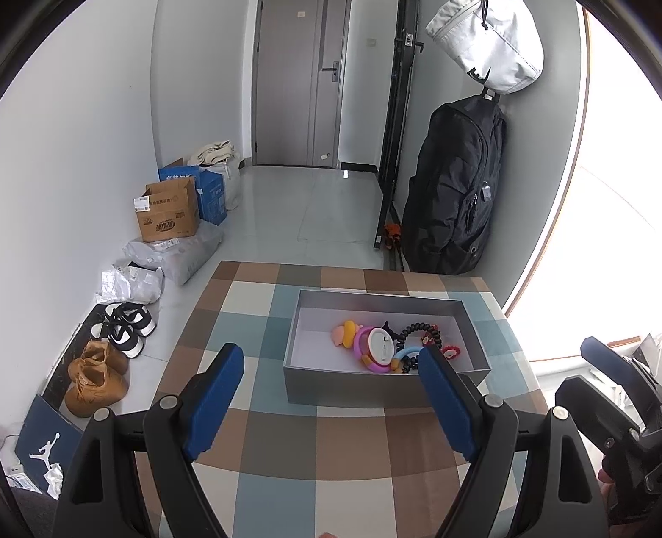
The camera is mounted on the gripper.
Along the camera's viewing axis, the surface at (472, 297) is 36.3 centimeters out.
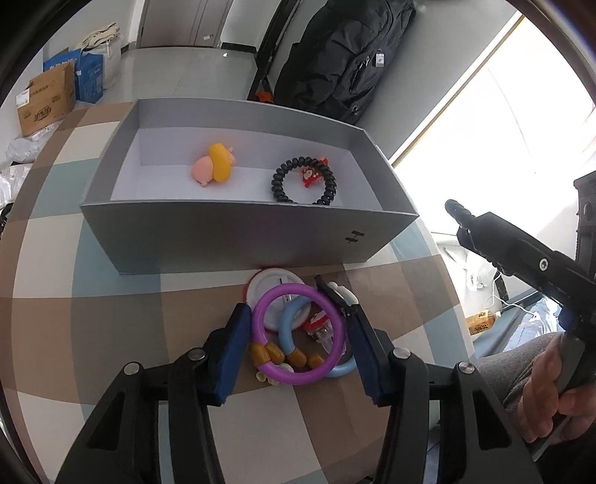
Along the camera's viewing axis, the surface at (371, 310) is 16.2 centimeters out.
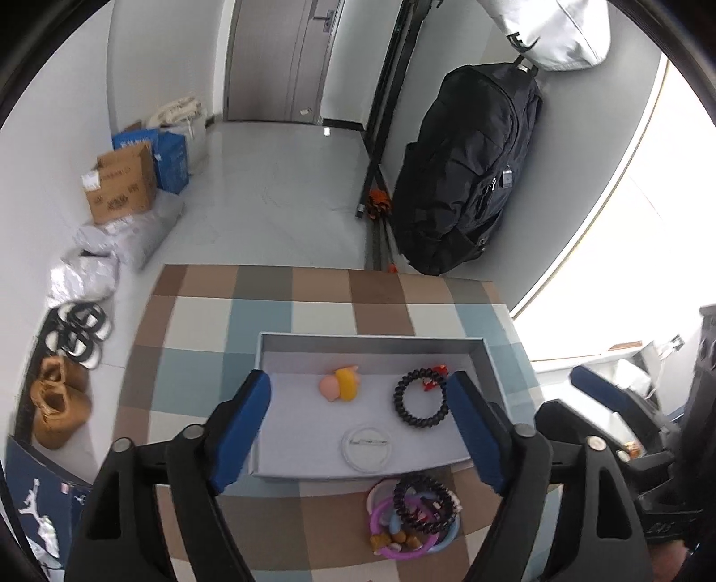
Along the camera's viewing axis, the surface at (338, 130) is 199.4 centimeters out.
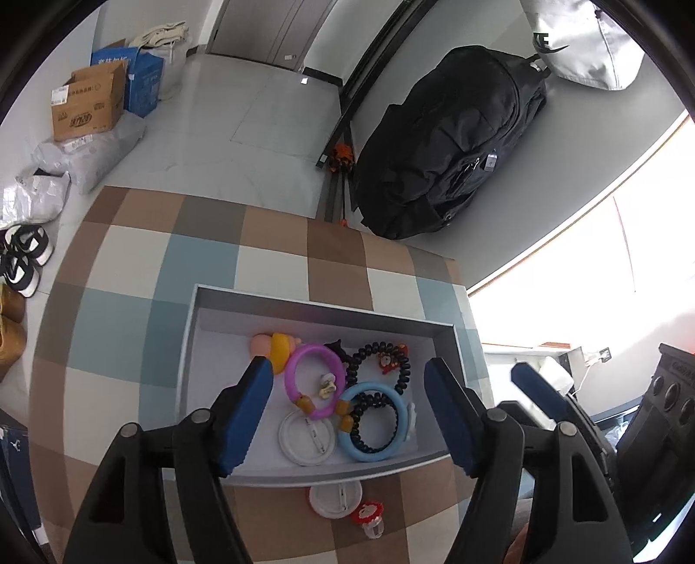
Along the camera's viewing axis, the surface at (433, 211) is 42.3 centimeters out.
